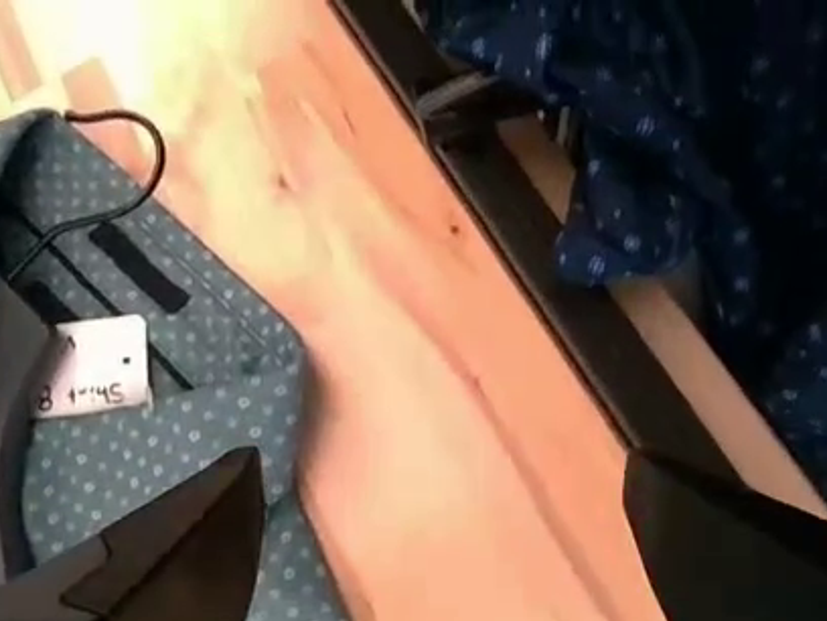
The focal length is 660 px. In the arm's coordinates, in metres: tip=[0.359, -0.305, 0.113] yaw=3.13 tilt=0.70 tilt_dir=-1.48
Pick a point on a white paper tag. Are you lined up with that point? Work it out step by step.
White paper tag: pixel (98, 382)
Where the gripper would land if it went straight down: (452, 533)
Error right in the picture ≈ -0.129 m
Error up in the picture ≈ 0.056 m
Picture right, in the arm's axes = (cos(yaw), sin(yaw)) = (cos(3.13), sin(3.13)) = (-1.000, 0.012)
Picture up, in the arm's axes = (-sin(yaw), cos(yaw)) = (-0.012, -1.000)
Move = error right × picture right + error up × picture up = -0.129 × (-1.000, 0.012) + 0.056 × (-0.012, -1.000) = (0.128, -0.058) m
Goal = tip + move = (0.359, -0.305) + (0.128, -0.058) = (0.487, -0.363) m
Distance to move = √(0.128² + (-0.058)²) = 0.141 m
Lined up (within 0.02 m)? 0.141 ≥ 0.02, so no
